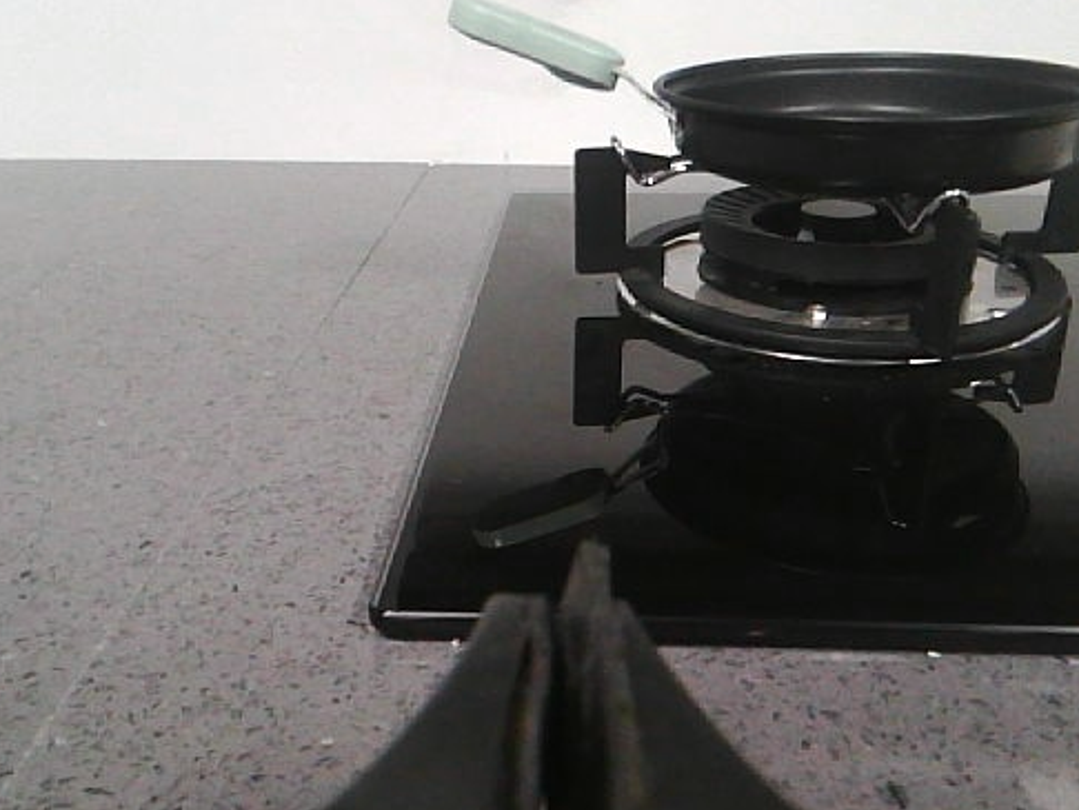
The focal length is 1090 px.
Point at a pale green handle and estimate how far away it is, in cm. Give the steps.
Pixel: (576, 56)
Endpoints: (451, 10), (617, 74)
Apparent size = √((617 − 451)² + (74 − 10)²) = 178 px
True size ≈ 6.2 cm
Depth = focal length × true size ÷ apparent size = 1090 × 6.2 ÷ 178 = 38.0 cm
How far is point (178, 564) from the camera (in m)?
0.277
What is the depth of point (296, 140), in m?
0.705
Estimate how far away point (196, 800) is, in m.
0.205
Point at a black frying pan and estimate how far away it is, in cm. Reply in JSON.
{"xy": [802, 132], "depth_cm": 35.0}
